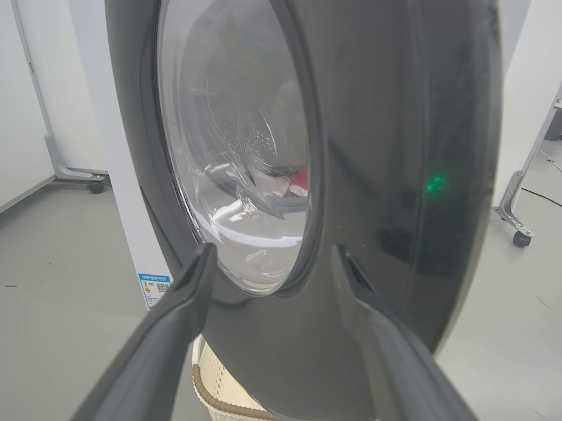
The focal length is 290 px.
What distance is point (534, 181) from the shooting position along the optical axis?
1.70 meters

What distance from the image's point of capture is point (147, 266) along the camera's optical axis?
22.77 inches

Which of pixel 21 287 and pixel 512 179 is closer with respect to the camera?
pixel 21 287

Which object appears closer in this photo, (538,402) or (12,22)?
(538,402)

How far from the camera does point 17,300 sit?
26.93 inches

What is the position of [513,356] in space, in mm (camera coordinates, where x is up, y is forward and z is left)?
(-340, 631, -541)

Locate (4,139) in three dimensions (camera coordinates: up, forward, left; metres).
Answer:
(0.243, 0.935, 0.932)

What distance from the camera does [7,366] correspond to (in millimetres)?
531

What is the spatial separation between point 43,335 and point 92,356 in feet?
0.47

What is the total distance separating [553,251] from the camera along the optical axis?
3.427ft

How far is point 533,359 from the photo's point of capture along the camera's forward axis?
62.4 cm

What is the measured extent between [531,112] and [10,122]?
178.0 centimetres

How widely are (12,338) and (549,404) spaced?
114.4 centimetres

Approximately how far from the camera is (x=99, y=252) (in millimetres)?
873

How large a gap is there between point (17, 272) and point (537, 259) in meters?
1.68

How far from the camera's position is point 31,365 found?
0.54 metres

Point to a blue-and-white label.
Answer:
(156,288)
